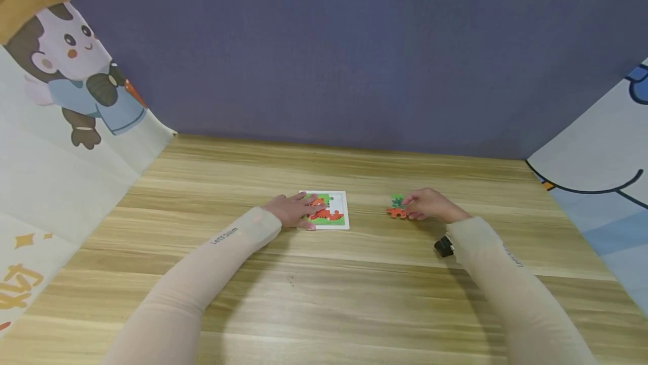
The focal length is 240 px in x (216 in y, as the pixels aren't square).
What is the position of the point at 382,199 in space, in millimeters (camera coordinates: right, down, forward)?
(143, 43, 550)

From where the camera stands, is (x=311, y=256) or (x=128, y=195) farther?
(x=128, y=195)

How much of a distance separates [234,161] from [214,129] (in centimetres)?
12.2

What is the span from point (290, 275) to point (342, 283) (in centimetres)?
9.3

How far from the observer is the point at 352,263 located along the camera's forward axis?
0.438 metres

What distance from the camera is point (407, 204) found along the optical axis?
0.505 meters

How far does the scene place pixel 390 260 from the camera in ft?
1.459

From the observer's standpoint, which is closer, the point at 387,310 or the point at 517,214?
the point at 387,310

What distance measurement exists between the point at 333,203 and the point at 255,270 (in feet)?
0.722

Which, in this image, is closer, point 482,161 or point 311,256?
point 311,256

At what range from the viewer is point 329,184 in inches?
22.34

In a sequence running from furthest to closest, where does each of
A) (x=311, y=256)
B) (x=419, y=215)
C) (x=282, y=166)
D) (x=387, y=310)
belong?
1. (x=282, y=166)
2. (x=419, y=215)
3. (x=311, y=256)
4. (x=387, y=310)

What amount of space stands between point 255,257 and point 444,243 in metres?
0.340

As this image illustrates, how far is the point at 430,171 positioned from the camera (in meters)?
0.620

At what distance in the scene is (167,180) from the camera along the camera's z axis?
1.806 feet

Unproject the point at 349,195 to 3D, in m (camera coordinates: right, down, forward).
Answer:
(0.065, 0.032, 0.551)

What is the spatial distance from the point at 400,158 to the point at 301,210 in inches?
13.41

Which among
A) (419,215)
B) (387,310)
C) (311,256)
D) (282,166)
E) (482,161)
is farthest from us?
(482,161)

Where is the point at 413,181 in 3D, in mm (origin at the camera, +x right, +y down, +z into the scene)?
(231, -3, 593)

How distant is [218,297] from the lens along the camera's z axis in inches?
15.36

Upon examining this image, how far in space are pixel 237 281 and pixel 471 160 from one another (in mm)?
665

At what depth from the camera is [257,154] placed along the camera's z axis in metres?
0.618

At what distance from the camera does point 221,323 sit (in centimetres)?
36.4
